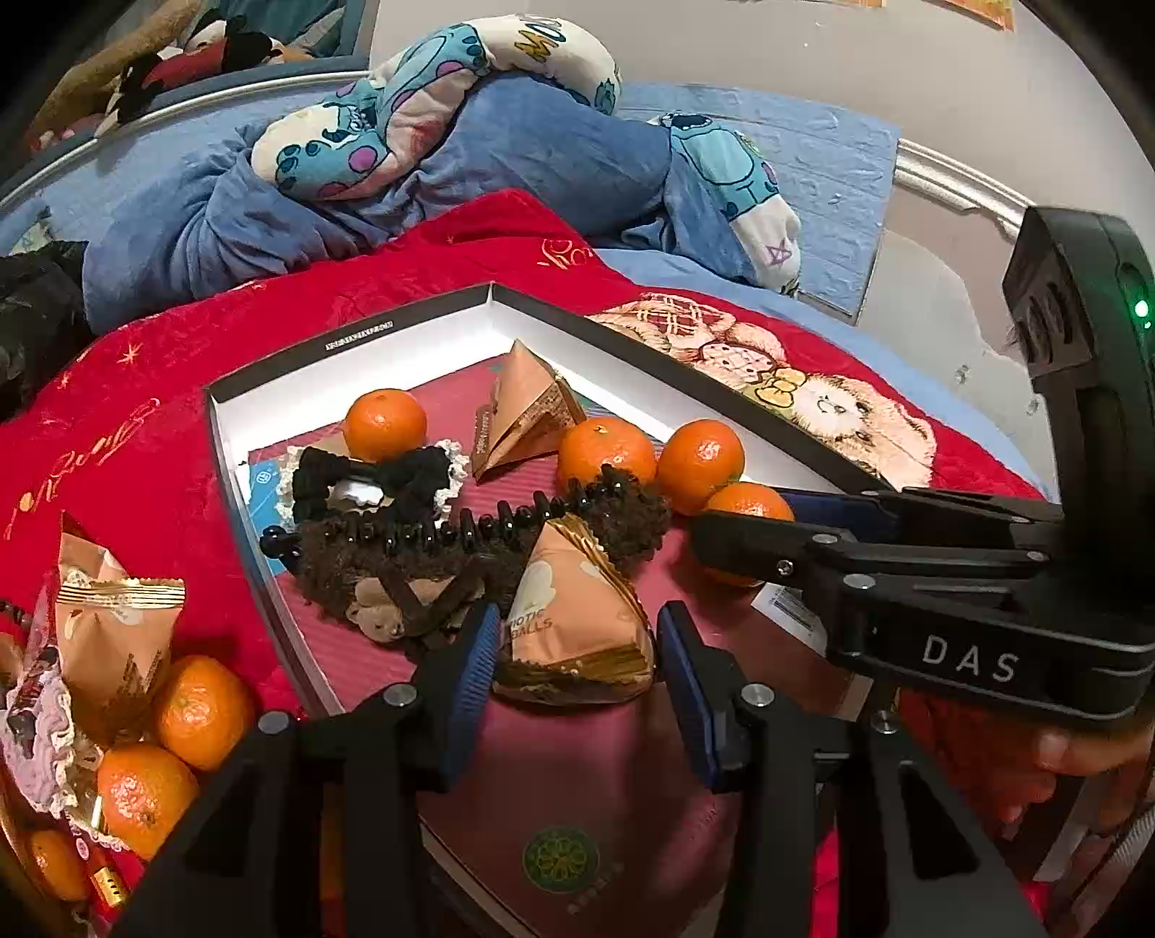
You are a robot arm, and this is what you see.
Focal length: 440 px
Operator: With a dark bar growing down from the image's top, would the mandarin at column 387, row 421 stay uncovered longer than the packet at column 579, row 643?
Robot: no
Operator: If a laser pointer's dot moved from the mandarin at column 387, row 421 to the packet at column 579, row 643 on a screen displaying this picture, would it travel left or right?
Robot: right
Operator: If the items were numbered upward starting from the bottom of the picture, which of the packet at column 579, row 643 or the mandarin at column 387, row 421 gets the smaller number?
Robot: the packet
